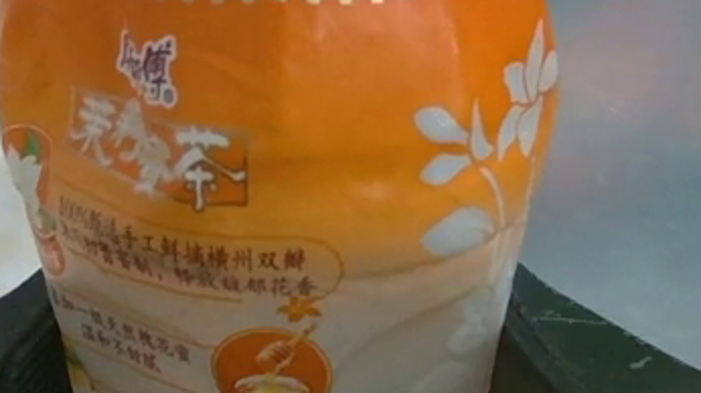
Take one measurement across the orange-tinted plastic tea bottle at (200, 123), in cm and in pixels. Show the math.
Actual span ≈ 5.8 cm
Edge pixels: (1, 123), (550, 123)
Span in the image = 550 − 1 = 549 px
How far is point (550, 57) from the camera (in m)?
0.092
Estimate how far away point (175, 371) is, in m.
0.092
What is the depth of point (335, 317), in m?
0.087
